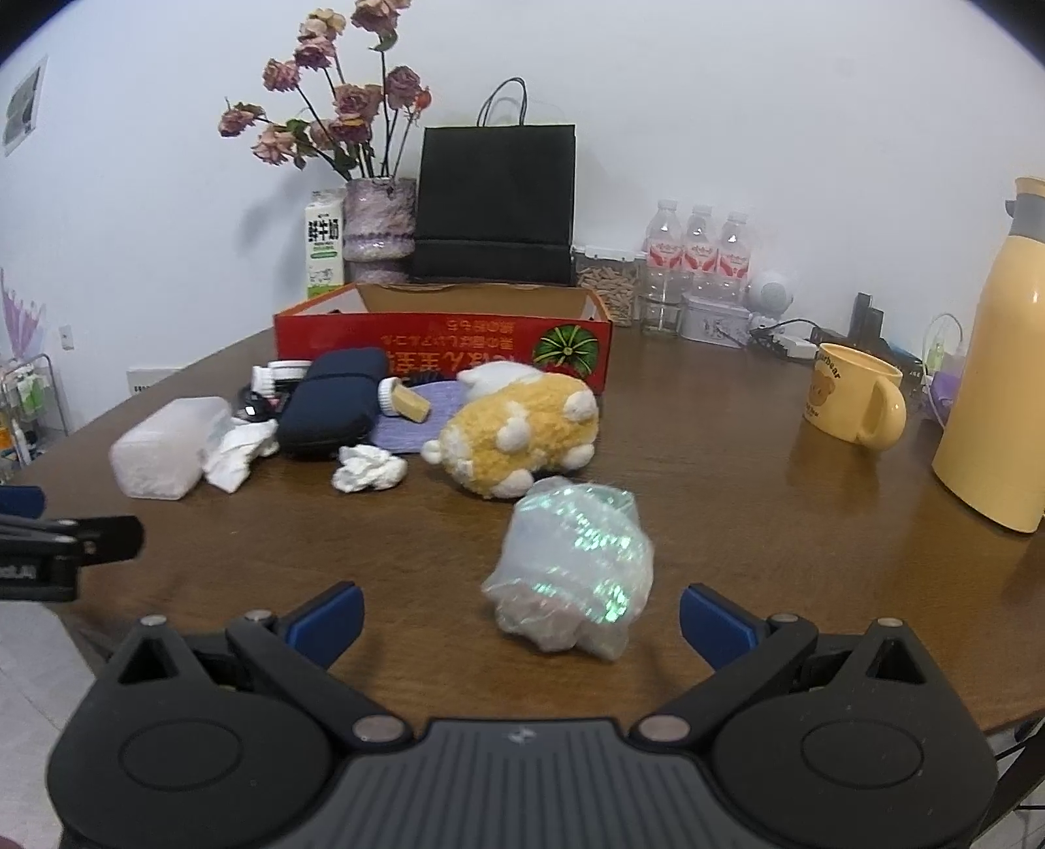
If the robot was trying to centre the yellow mug, did its aim overshoot to the right? Format: JSON
Answer:
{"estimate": "no"}
If you tore the picture into two strips with a vertical tear separating the yellow mug from the yellow-and-white plush, which strip would the yellow-and-white plush be on, the left or right strip? Format: JSON
Answer:
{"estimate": "left"}
